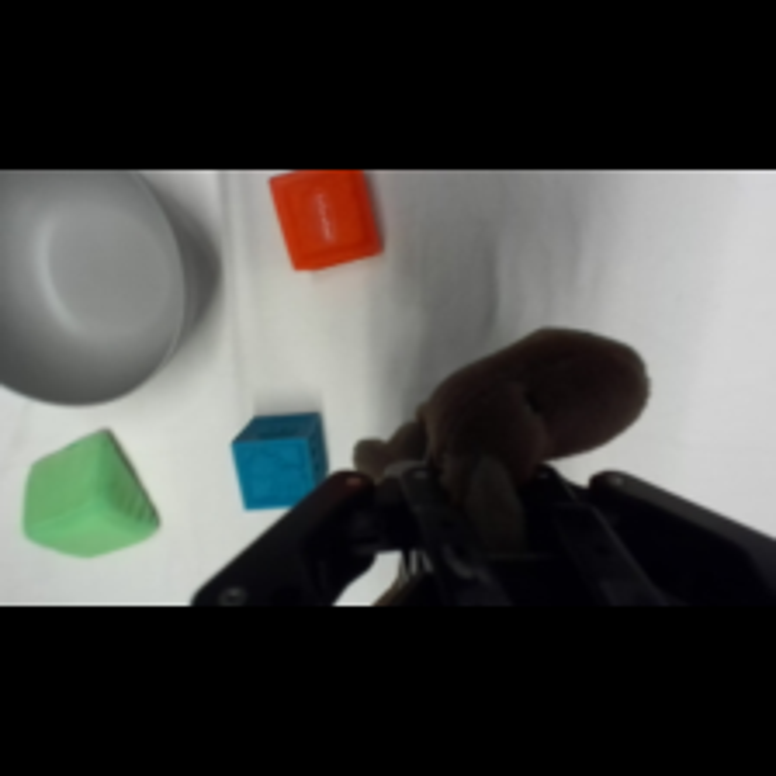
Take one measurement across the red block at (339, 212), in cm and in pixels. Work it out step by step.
Physical span ~ 5.6 cm
Edge pixels: (283, 227), (374, 204)
Span in pixels = sqrt((374 - 283)**2 + (227 - 204)**2) = 94 px
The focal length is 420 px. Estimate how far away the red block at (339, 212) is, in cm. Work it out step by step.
Distance = focal length * physical span / span in pixels = 420 * 5.6 / 94 = 25.0 cm
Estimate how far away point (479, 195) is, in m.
0.291
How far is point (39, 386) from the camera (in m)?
0.292
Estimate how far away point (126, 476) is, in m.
0.353
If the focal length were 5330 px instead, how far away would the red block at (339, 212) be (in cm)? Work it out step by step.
Distance = focal length * physical span / span in pixels = 5330 * 5.6 / 94 = 317.5 cm
